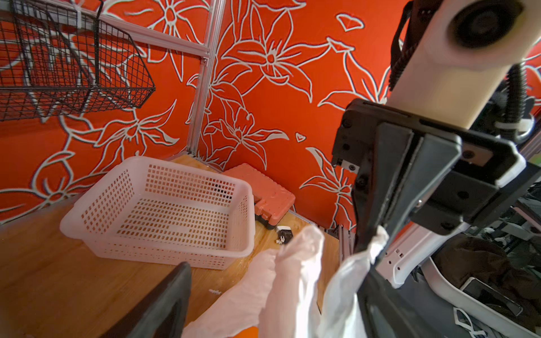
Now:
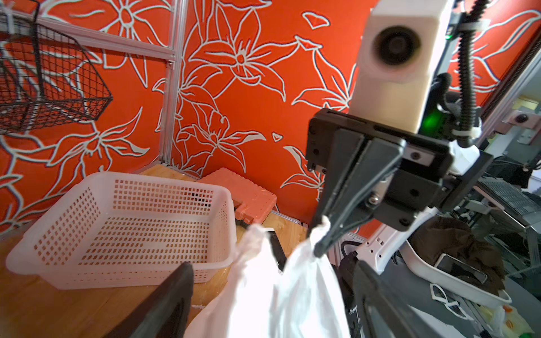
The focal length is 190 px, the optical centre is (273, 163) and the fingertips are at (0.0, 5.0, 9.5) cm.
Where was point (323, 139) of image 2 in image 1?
[356, 132]
